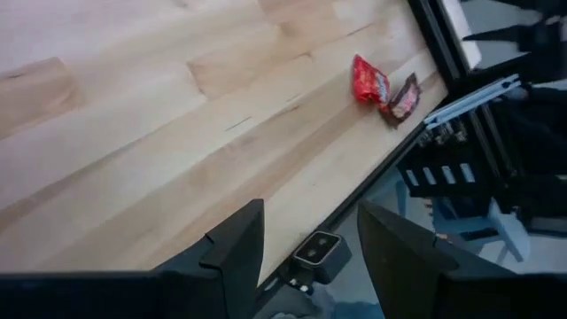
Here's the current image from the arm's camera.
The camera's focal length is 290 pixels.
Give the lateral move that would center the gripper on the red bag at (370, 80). 4.3in right, approximately.
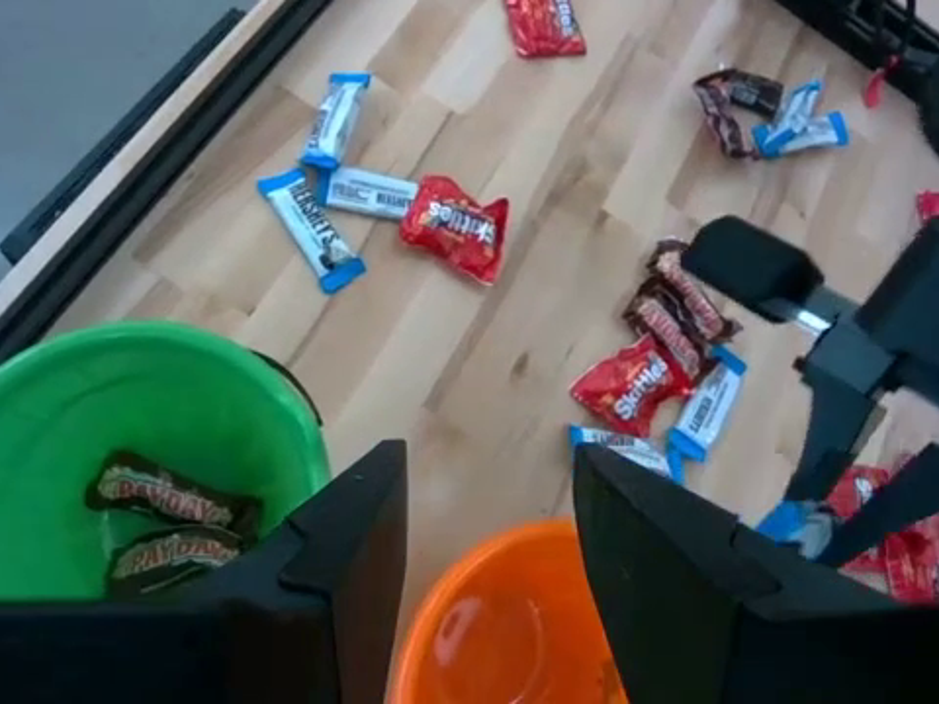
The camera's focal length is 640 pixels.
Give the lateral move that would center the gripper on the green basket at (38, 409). 7.7in left, approximately.
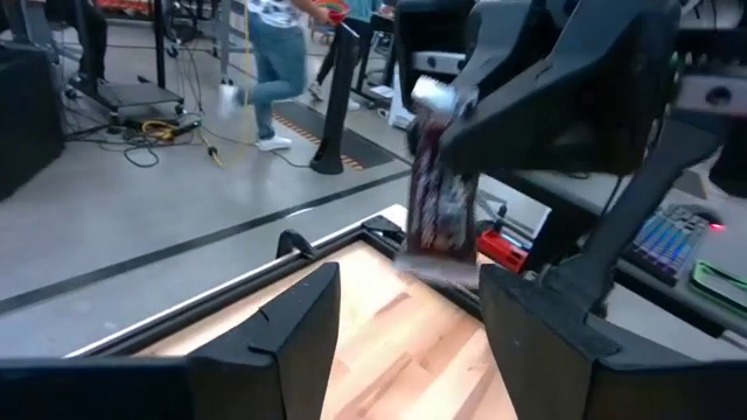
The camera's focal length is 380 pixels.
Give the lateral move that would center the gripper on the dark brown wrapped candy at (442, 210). 0.4in right, approximately.
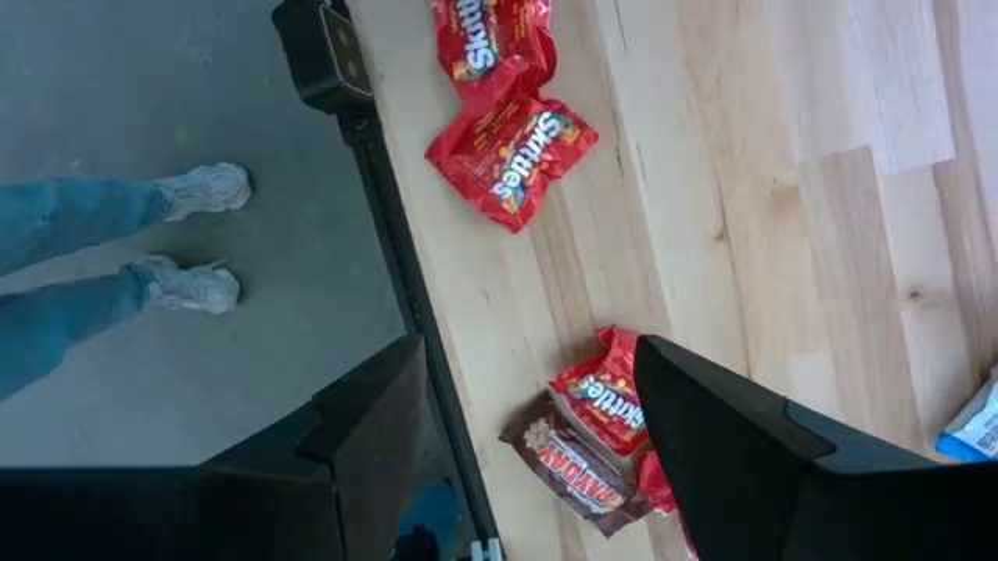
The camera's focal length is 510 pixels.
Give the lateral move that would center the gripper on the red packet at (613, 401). 2.3in right, approximately.
